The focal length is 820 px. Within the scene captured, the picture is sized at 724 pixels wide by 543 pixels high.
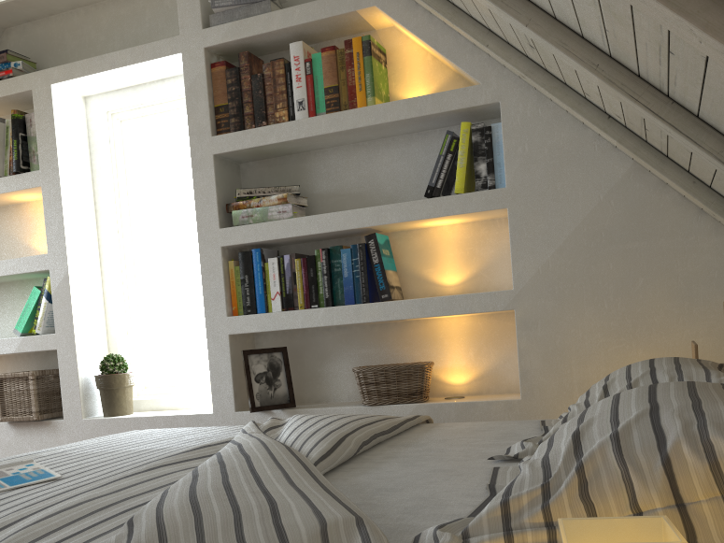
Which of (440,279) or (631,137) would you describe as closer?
(631,137)

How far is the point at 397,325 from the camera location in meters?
2.98

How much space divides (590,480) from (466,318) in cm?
202

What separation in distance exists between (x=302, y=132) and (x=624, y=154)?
41.8 inches

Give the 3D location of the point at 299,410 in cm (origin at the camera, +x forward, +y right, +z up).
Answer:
(287, -22, -49)

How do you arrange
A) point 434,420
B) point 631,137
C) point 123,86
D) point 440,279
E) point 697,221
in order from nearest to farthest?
point 631,137
point 697,221
point 434,420
point 440,279
point 123,86

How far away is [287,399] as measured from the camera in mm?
2923

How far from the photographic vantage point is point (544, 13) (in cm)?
157

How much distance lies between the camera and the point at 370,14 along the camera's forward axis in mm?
2913

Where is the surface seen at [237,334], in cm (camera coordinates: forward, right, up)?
(298, -45, -23)

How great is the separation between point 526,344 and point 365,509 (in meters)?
1.55

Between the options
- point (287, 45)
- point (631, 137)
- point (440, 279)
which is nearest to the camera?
point (631, 137)

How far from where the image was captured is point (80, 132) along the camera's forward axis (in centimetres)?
343

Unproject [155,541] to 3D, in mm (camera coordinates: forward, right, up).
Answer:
(928, -243, -316)

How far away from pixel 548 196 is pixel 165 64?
5.05 feet

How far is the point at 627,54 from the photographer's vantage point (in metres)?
1.43

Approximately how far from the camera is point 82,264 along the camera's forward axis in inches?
131

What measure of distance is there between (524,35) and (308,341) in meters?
1.50

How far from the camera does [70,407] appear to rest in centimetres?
322

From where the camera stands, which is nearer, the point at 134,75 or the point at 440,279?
the point at 440,279

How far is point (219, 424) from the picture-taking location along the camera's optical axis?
298 cm

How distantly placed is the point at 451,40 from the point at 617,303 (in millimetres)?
986

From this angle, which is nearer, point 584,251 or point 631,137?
point 631,137
